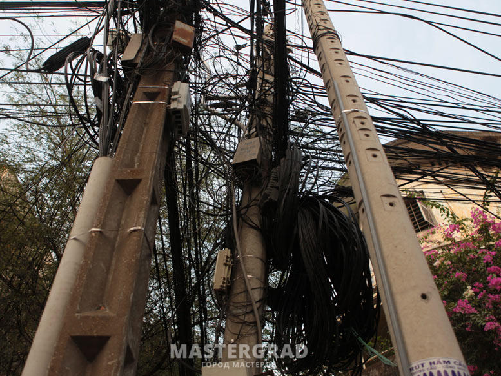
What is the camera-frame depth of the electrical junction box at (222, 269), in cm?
266.8
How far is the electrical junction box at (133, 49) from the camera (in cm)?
307.6
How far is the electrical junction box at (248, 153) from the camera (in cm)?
320.7
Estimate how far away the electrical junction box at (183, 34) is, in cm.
317.8
